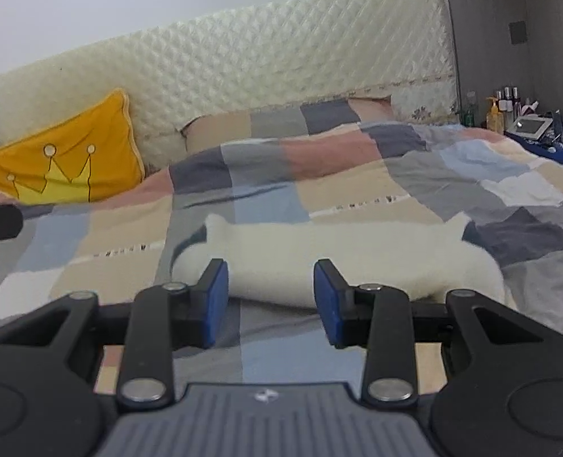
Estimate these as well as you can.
Prompt: Of the two, pixel x=420, y=171 and pixel x=465, y=94, which is closest to the camera?
Response: Pixel x=420, y=171.

Prompt: what depth is pixel x=224, y=148 at
Response: 1.14 m.

Prompt: Find the depth of pixel x=0, y=270.
Response: 0.88 m.

Prompt: How far is it from pixel x=0, y=270 over to pixel x=465, y=94?
Response: 1.62 m.

Prompt: Distance, pixel x=224, y=148 to pixel x=522, y=99?
Response: 1.22 m.

Prompt: Under 0.9 m from the camera, pixel x=377, y=29? Reply YES or NO.
Response: NO.

Prompt: Give me the depth of pixel x=258, y=75.
Response: 1.35 m.

Prompt: Along the viewing direction, how far away is pixel x=522, y=99?
Response: 1.46 m.

